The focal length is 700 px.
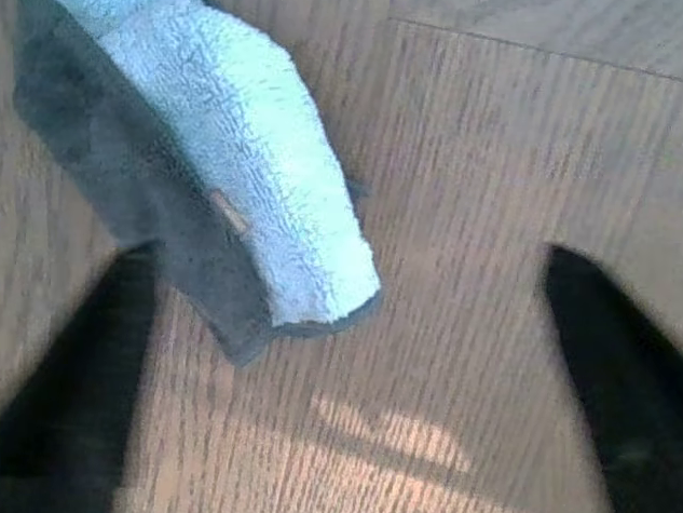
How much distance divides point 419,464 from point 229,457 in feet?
0.324

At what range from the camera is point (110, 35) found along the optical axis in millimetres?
265

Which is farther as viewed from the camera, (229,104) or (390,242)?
(390,242)

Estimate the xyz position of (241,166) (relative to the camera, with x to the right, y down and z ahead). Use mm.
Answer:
(-38, -33, 261)

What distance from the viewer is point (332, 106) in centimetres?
29.9

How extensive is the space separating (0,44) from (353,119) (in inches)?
5.81

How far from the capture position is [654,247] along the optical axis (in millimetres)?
326

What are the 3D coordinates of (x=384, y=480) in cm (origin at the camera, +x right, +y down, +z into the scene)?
(2.2, 11.8, 36.6)

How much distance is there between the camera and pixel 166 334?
333 millimetres

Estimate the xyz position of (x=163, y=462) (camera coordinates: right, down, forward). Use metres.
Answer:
(-0.093, 0.108, 0.357)

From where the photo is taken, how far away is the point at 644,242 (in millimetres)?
325

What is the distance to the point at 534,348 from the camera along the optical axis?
342 mm

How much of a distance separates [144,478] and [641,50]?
30.7 centimetres

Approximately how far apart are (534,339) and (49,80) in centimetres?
24.4

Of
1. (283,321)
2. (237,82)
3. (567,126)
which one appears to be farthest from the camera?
(567,126)

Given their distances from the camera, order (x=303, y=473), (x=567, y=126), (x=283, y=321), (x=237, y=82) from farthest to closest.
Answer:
1. (x=303, y=473)
2. (x=567, y=126)
3. (x=283, y=321)
4. (x=237, y=82)

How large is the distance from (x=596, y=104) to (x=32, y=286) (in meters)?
0.260

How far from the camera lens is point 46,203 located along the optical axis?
30.6 cm

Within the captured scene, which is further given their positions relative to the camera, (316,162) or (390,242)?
(390,242)

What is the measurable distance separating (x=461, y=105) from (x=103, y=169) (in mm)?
149

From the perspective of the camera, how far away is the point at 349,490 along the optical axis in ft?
1.206

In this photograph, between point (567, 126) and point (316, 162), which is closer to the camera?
point (316, 162)

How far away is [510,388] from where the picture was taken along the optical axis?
34.9 cm
